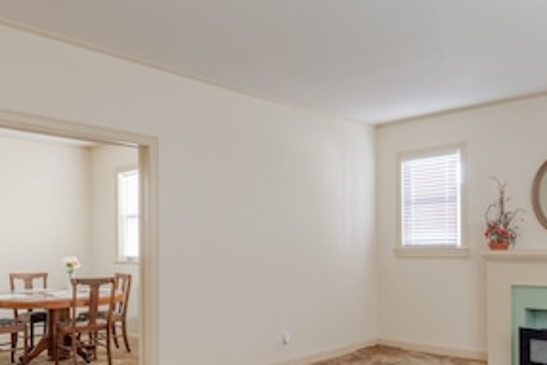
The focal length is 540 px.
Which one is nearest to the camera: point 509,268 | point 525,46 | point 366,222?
point 525,46

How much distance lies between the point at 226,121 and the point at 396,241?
261 cm

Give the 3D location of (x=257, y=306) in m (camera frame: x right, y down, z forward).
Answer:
(-0.15, 1.21, 5.10)

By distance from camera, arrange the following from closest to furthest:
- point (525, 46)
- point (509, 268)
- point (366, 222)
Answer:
point (525, 46), point (509, 268), point (366, 222)

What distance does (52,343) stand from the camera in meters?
5.74

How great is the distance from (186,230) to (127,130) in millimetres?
927

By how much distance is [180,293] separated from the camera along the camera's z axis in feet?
14.8

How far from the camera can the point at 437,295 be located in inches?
232

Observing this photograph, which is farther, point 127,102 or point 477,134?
point 477,134

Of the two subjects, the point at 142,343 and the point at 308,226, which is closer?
the point at 142,343

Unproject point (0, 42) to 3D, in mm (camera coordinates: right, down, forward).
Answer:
(-1752, -871, 3803)

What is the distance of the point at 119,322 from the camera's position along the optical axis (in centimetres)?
636

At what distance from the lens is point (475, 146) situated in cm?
578

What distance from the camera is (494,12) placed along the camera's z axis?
11.7 feet

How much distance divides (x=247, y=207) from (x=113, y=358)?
2.52m

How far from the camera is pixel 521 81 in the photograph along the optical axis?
16.2ft

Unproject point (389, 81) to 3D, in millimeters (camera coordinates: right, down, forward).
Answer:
(1052, -880, 4979)

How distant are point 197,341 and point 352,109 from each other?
2973 millimetres

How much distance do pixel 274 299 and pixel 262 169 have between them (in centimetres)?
128

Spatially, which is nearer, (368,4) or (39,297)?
(368,4)

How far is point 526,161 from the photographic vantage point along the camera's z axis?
5363mm

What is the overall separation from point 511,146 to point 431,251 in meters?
1.40

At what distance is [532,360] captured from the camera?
4.75 meters
